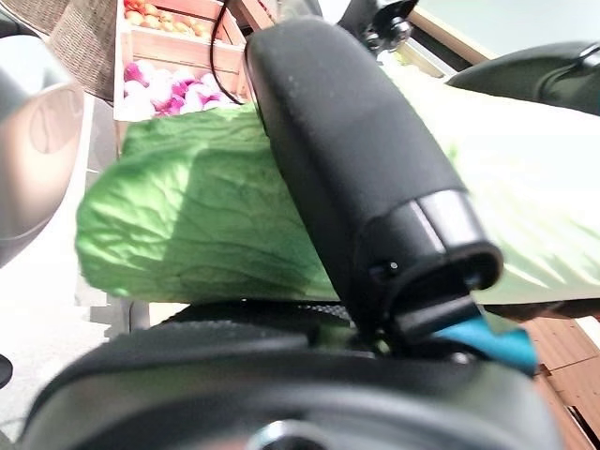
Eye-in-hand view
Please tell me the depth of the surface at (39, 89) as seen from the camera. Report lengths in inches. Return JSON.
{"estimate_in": 8.9}
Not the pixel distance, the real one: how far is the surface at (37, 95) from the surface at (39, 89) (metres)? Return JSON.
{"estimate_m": 0.005}
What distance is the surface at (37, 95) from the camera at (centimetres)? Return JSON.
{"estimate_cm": 22.6}
